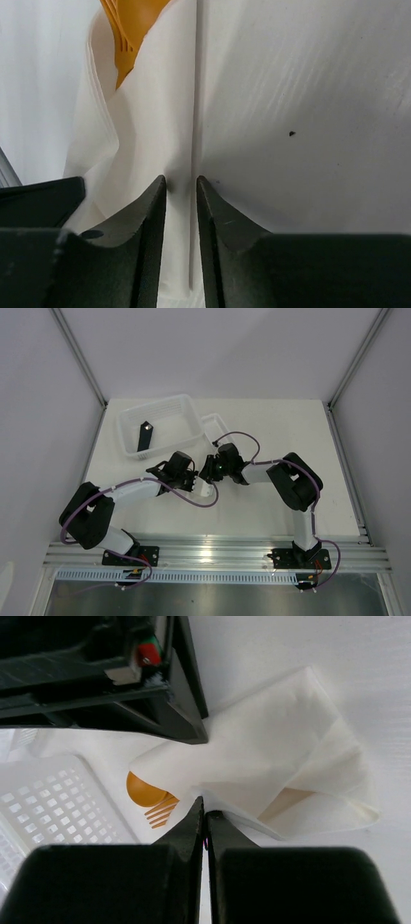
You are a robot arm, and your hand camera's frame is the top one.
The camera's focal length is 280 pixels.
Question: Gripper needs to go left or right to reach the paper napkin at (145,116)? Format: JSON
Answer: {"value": "left"}

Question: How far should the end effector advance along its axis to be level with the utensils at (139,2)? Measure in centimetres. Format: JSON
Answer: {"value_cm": 6.2}

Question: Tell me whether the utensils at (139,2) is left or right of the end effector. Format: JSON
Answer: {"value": "left"}

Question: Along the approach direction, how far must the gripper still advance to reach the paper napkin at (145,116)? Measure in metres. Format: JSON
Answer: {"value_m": 0.032}

